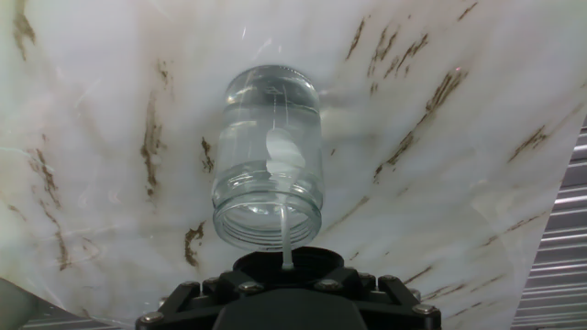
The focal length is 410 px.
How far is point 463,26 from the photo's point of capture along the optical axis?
0.795 ft

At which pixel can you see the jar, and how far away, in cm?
[271, 157], 21.8 cm

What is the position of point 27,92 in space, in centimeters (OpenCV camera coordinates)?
(-18.2, -4.7, 28.2)

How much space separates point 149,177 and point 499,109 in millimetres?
283

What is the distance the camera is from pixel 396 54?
10.16 inches

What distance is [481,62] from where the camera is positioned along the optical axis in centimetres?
26.3

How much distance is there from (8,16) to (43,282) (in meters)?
0.399

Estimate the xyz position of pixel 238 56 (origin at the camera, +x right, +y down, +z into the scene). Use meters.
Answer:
(-0.036, -0.065, 0.259)

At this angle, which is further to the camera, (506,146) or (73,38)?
(506,146)

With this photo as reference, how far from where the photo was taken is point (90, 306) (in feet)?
1.930

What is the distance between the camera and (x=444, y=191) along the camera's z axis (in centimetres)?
37.5

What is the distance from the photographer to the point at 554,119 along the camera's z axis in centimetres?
30.3

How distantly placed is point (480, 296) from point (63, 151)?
0.537 metres

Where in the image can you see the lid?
(297, 259)

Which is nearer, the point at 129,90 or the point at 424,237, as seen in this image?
the point at 129,90

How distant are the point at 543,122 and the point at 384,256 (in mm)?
236

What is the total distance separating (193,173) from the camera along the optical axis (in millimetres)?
354

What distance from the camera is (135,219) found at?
1.355 ft
